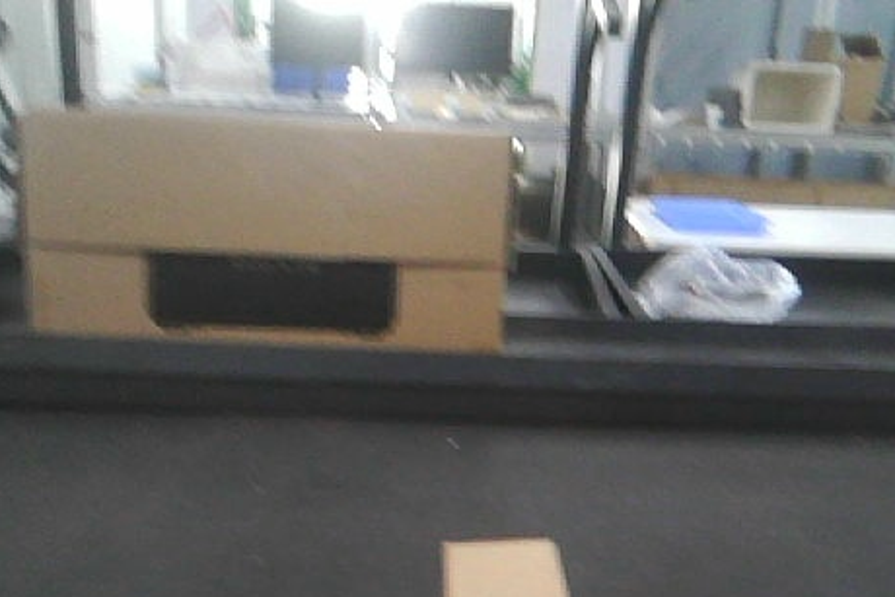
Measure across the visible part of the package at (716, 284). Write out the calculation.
True size ≈ 26.2 cm
Endpoints: (641, 282), (798, 287)
Size in pixels = √((798 - 641)² + (287 - 282)²) = 157 px
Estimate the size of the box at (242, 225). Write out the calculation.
True size ≈ 44.8 cm
Endpoints: (24, 216), (506, 237)
Size in pixels = √((506 - 24)² + (237 - 216)²) = 482 px
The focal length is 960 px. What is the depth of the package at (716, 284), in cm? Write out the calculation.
Distance from the camera = focal length × true size / size in pixels = 960 × 26.2 / 157 = 160.2 cm
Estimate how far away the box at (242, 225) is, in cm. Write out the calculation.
Distance from the camera = focal length × true size / size in pixels = 960 × 44.8 / 482 = 89.2 cm
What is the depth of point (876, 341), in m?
1.208
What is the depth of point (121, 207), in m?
0.891
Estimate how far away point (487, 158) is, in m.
0.901
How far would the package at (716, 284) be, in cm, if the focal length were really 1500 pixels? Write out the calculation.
Distance from the camera = focal length × true size / size in pixels = 1500 × 26.2 / 157 = 250.3 cm
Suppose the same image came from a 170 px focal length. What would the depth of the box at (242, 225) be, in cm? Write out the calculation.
Distance from the camera = focal length × true size / size in pixels = 170 × 44.8 / 482 = 15.8 cm
